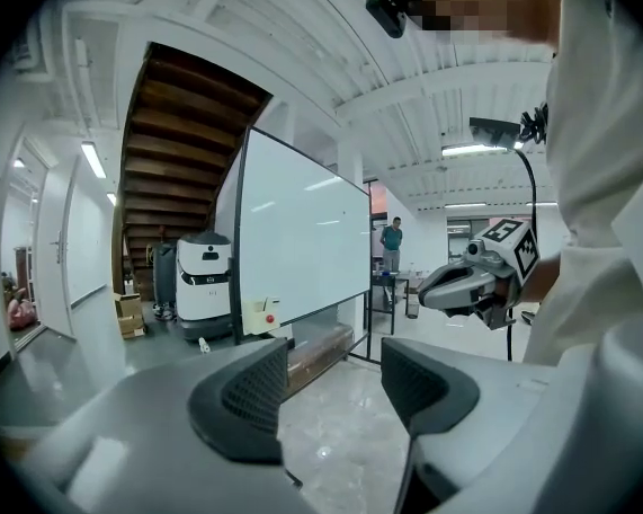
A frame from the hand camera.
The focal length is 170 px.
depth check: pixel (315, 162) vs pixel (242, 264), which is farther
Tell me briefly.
Pixel (315, 162), by depth.
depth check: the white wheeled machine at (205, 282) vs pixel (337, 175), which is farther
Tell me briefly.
The white wheeled machine at (205, 282), by depth.
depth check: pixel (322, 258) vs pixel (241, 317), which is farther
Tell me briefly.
Pixel (322, 258), by depth.
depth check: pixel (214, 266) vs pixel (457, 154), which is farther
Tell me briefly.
Pixel (457, 154), by depth.
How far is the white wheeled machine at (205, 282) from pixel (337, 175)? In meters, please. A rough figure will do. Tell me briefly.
Approximately 1.52 m.
